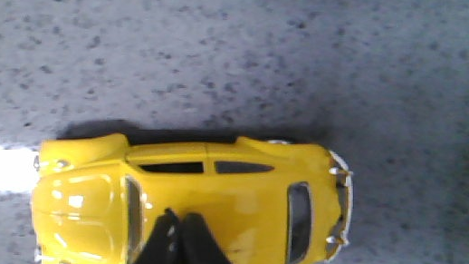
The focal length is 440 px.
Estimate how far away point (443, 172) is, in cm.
16.6
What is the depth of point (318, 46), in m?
0.160
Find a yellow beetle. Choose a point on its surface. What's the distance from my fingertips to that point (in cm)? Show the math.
Where the fingertips would meet: pixel (185, 247), depth ≈ 11.7 cm
Yellow beetle: pixel (272, 200), depth ≈ 13.3 cm
Forward = object depth - fingertip depth = 13.3 - 11.7 = 1.6 cm
Right of the fingertips ≈ 2.6 cm
Down from the fingertips ≈ -1.0 cm
Straight-line distance = sqrt(forward^2 + right^2 + down^2) = sqrt(1.6^2 + 2.6^2 + (-1.0)^2) = 3.2 cm
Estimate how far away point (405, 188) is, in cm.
16.7
